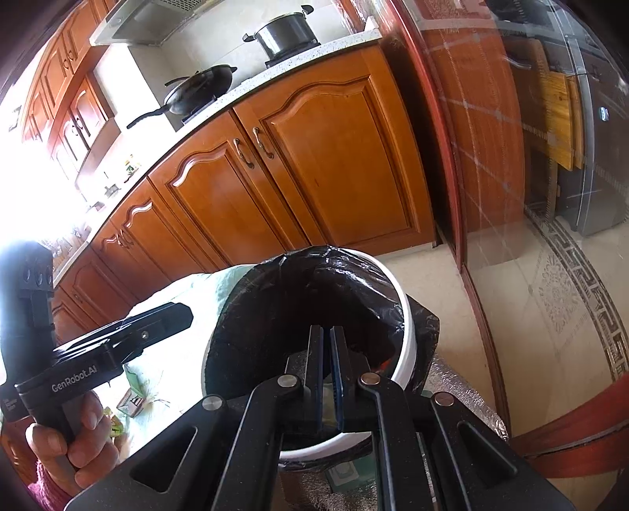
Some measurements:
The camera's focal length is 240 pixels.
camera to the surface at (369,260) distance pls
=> The depth is 20.5 cm.
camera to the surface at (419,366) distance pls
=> The depth is 15.0 cm.
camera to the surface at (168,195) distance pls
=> The depth is 77.4 cm.
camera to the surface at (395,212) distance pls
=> The depth is 75.8 cm.
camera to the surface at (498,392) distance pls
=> The depth is 40.8 cm.
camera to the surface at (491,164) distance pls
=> The depth is 28.6 cm.
